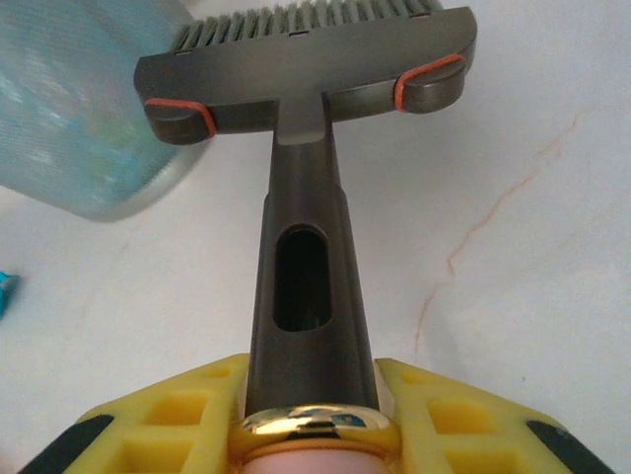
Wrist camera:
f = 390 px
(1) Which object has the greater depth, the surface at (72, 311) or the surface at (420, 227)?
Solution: surface at (72, 311)
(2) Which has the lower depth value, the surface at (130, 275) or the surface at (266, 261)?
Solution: surface at (266, 261)
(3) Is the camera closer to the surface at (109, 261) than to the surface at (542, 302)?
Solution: no
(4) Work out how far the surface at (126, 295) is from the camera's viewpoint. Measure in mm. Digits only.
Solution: 300
